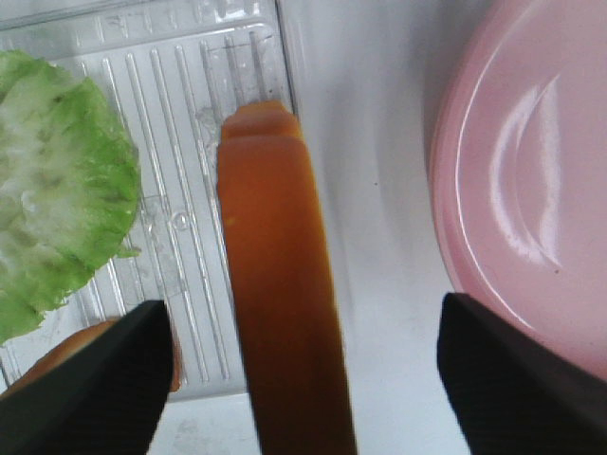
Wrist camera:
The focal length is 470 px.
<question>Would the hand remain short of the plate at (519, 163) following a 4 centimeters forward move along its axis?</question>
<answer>Yes</answer>
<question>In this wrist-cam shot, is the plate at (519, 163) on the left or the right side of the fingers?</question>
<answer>Looks like right.</answer>
